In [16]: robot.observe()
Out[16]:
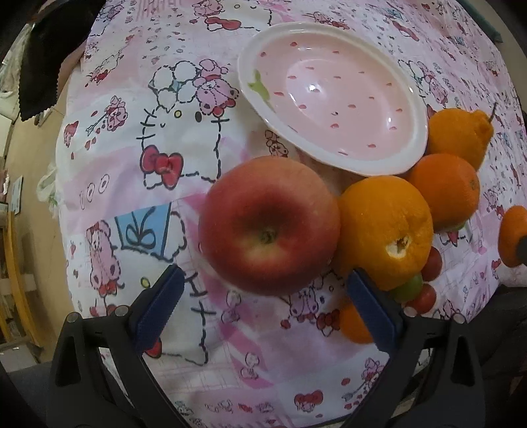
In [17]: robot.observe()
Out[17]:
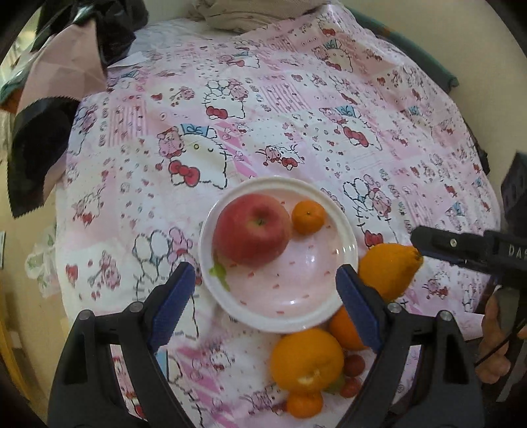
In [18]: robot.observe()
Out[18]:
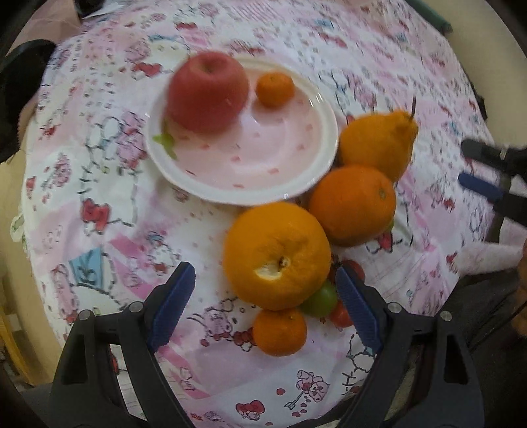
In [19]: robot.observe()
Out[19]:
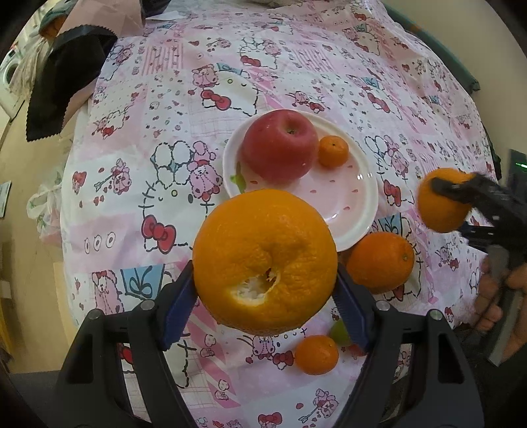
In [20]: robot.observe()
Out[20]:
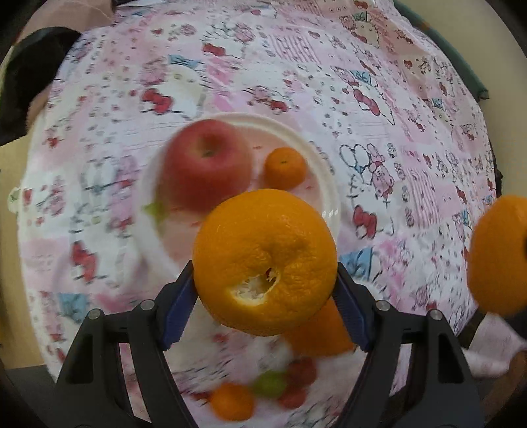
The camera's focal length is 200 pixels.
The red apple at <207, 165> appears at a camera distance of fourteen centimetres.
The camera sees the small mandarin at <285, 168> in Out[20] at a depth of nineteen centimetres.
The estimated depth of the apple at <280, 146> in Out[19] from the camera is nineteen centimetres.
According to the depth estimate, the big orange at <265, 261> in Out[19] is nine centimetres from the camera.
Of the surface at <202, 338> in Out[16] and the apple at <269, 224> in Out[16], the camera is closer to the apple at <269, 224> in Out[16].
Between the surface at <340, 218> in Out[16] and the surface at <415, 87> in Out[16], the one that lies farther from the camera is the surface at <415, 87> in Out[16].
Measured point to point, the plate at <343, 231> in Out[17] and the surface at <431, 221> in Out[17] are twenty-three centimetres apart.
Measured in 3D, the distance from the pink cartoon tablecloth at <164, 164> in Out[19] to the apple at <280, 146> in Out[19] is fourteen centimetres.
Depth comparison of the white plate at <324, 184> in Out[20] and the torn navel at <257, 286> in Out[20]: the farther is the white plate.
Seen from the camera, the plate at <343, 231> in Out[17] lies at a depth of twenty-seven centimetres.
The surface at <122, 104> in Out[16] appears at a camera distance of fifteen centimetres.
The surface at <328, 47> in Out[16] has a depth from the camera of eighteen centimetres.
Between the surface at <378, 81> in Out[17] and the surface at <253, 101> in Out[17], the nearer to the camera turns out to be the surface at <253, 101> in Out[17].
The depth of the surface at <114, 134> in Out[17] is twenty-seven centimetres.
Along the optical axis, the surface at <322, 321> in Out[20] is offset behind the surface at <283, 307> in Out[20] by five centimetres.
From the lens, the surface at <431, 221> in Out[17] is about thirty centimetres away.
